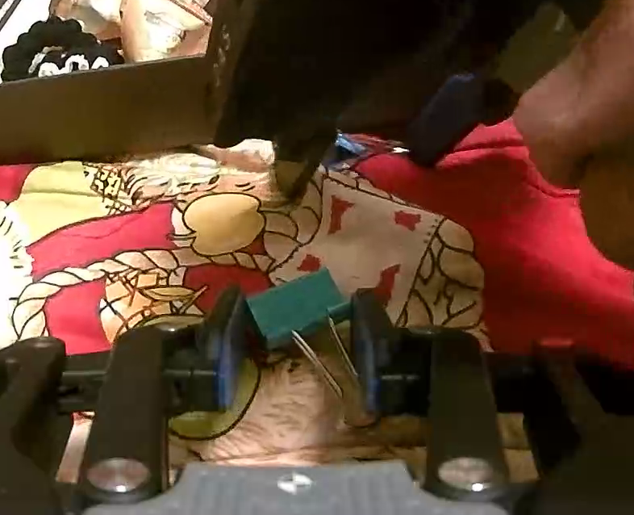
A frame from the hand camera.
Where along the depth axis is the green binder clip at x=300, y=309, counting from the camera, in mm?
approx. 141 mm

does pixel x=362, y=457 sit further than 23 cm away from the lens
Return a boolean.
false

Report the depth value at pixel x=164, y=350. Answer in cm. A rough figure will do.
approx. 10 cm

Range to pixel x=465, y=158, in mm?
approx. 210 mm

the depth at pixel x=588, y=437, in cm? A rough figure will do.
approx. 7 cm

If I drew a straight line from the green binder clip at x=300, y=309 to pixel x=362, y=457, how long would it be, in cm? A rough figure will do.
approx. 4 cm

